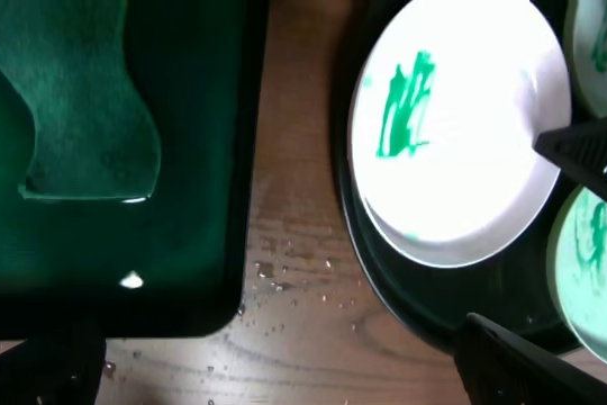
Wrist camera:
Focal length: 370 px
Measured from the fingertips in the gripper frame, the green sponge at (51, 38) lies 111 mm to the left, 67 mm up and 122 mm forward.
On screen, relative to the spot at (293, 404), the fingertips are higher.
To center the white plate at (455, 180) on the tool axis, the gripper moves 131 mm to the right and 31 mm down.
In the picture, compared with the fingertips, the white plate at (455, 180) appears higher.
